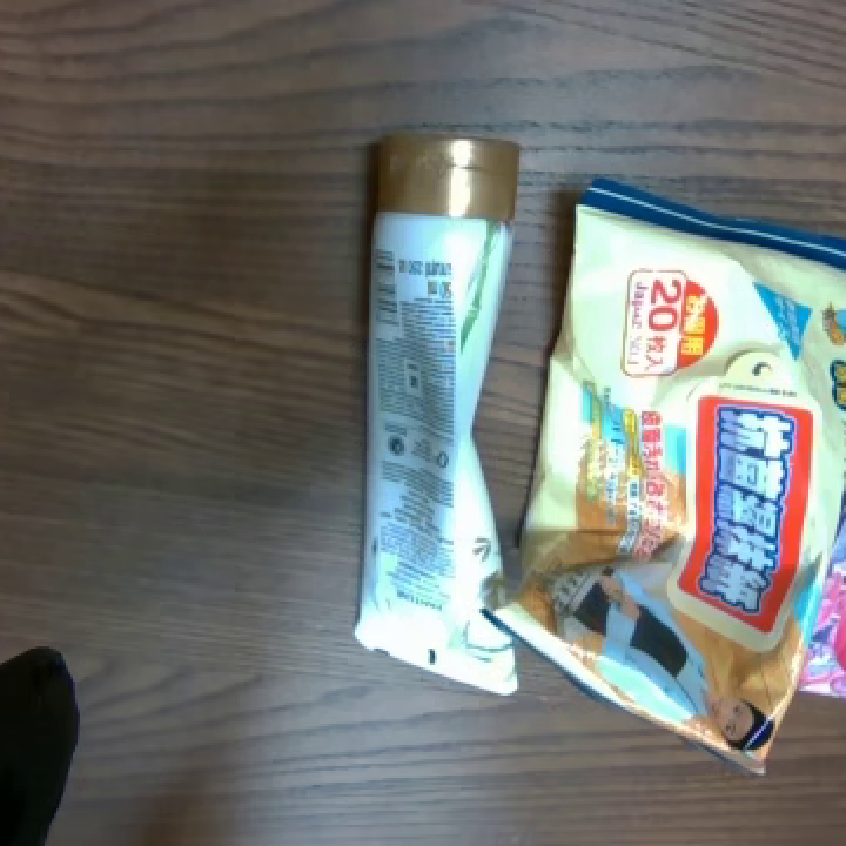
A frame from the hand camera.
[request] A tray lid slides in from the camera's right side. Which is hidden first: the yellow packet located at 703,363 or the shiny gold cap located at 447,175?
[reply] The yellow packet
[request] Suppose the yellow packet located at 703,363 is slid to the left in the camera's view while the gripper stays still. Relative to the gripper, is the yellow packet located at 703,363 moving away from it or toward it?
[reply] Toward it
